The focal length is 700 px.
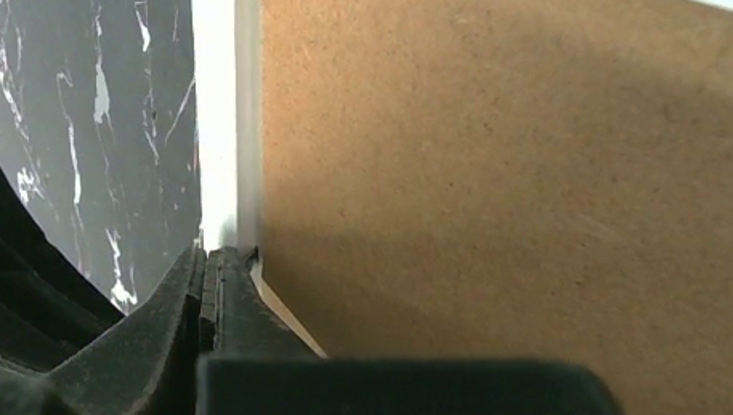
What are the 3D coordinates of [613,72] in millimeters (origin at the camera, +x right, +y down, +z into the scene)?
(25, -14, 76)

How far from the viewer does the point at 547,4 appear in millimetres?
79

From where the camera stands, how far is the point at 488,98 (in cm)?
8.9

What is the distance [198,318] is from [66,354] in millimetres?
91

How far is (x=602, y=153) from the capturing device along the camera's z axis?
80 millimetres

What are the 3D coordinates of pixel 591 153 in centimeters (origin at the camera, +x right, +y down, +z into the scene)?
(2.4, -0.6, 8.2)

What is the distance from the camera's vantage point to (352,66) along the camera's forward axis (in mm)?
106

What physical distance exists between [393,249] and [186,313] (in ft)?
0.114

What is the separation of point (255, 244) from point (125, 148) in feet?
0.324

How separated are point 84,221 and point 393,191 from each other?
227 millimetres

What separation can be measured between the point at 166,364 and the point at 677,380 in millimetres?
57

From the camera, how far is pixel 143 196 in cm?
22.6

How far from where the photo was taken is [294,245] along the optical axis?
13.8 centimetres

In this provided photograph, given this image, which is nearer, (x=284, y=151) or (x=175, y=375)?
(x=175, y=375)

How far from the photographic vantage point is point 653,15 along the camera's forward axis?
0.071 m

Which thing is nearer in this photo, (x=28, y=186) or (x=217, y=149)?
(x=217, y=149)

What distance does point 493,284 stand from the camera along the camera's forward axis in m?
0.100

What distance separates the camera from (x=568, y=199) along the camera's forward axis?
86mm

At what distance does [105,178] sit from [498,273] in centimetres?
19.2

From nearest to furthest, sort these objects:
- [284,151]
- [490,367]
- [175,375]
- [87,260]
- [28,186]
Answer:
1. [490,367]
2. [175,375]
3. [284,151]
4. [87,260]
5. [28,186]

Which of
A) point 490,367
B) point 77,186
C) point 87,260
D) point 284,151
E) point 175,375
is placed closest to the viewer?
point 490,367

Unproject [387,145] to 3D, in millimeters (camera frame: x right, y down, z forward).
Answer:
(3, -9, 107)

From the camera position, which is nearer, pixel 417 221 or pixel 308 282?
pixel 417 221
